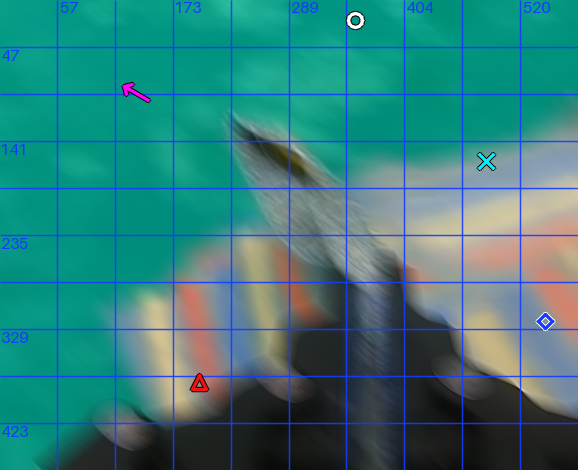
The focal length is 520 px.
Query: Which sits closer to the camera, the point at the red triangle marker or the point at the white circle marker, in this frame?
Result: the point at the red triangle marker
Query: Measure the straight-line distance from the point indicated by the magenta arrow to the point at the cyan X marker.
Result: 29.7 cm
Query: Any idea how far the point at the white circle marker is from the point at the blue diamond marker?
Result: 28.6 cm
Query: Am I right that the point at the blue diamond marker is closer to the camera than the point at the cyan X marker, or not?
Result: yes
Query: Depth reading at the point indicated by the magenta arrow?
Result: 40.8 cm
